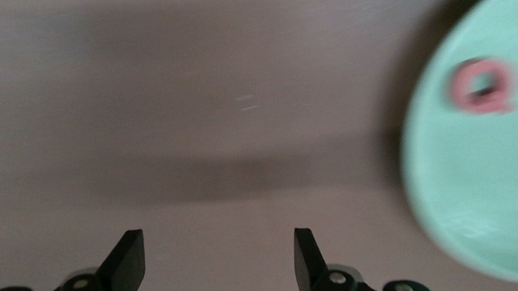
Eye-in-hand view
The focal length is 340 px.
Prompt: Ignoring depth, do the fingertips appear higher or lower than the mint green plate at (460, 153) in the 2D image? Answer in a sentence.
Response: In the 2D image, the fingertips appear lower than the mint green plate at (460, 153).

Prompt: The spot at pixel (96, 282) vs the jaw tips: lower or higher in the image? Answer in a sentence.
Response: The spot at pixel (96, 282) is lower in the image.

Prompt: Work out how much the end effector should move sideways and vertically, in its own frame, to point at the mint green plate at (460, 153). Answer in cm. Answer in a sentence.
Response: The gripper should go 14.5 centimeters to the right and 3.3 centimeters up.

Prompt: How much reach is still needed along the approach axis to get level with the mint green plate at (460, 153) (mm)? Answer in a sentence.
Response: The gripper's remaining advance to be level with the mint green plate at (460, 153) is 42 millimeters.

